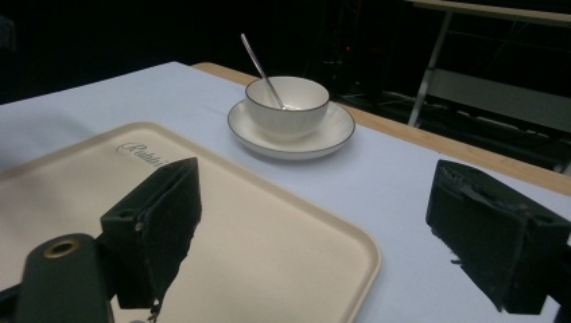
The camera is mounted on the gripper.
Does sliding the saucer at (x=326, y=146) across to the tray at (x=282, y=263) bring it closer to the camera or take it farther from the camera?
closer
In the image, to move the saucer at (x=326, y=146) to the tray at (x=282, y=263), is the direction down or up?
down
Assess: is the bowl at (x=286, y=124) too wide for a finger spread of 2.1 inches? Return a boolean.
true
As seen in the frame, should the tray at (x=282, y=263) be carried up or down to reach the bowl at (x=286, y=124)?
up
